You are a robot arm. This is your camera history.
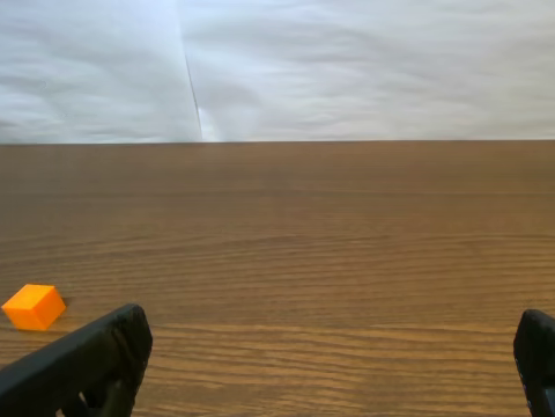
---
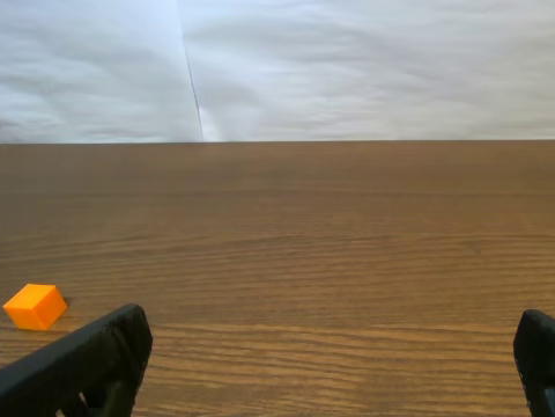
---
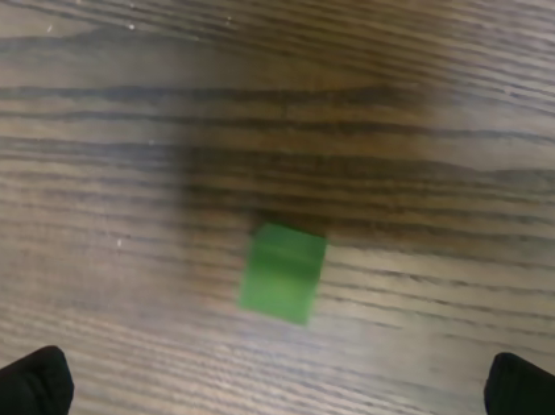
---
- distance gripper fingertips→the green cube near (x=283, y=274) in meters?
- ~0.051 metres
